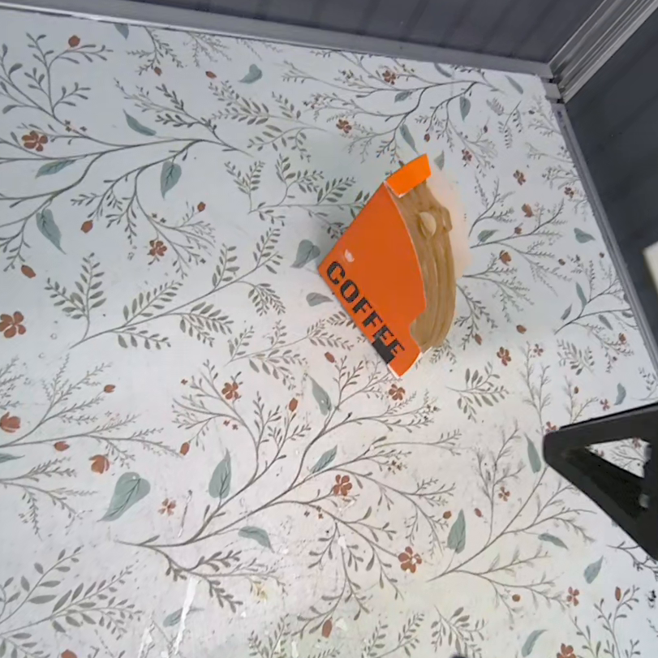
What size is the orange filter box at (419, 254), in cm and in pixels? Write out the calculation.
Actual size ≈ 11.4 cm
Edge pixels: (350, 315), (463, 218)
Apparent size = √((463 - 350)² + (315 - 218)²) = 149 px
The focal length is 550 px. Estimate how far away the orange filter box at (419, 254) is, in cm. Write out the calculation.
Depth = focal length · actual size / apparent size = 550 · 11.4 / 149 = 42.1 cm
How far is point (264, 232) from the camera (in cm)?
45.3
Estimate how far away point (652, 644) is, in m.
0.502
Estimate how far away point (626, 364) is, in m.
0.601
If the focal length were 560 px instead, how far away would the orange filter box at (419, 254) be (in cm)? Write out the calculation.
Depth = focal length · actual size / apparent size = 560 · 11.4 / 149 = 42.8 cm
